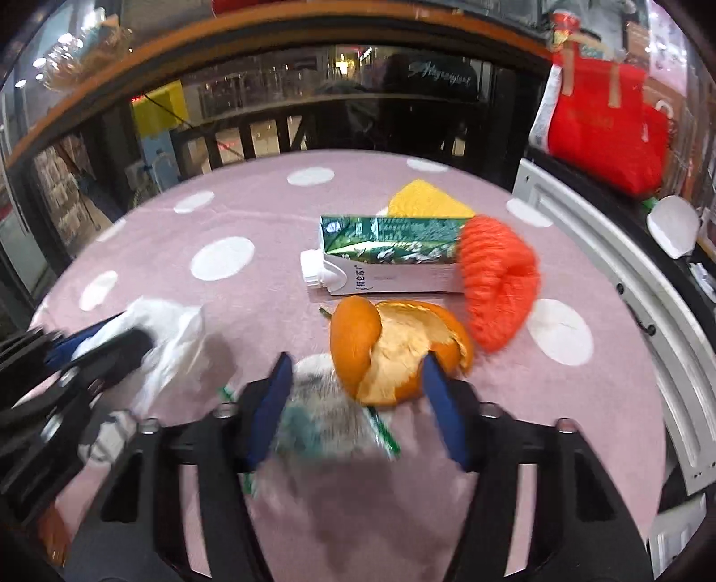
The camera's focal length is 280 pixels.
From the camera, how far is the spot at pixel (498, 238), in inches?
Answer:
5.5 in.
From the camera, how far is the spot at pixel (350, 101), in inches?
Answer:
35.0 in.
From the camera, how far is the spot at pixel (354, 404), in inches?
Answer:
5.9 in.
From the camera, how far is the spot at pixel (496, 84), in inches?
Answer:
30.6 in.
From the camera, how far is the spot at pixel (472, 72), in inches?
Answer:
32.7 in.
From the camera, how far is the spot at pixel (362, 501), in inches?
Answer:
4.3 in.
